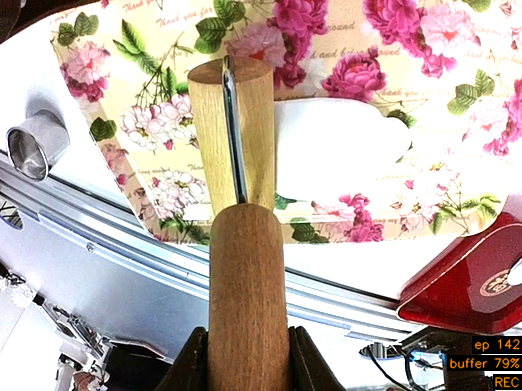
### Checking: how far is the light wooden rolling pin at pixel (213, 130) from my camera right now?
12.9 cm

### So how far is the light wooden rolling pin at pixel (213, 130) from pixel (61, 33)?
13.4 cm

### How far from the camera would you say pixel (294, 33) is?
12.8 cm

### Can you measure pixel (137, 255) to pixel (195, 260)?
7.0 cm

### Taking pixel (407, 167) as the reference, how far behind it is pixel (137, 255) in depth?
11.1 cm

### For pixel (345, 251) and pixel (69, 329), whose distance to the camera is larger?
Pixel (69, 329)

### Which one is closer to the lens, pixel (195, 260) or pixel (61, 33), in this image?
Pixel (61, 33)

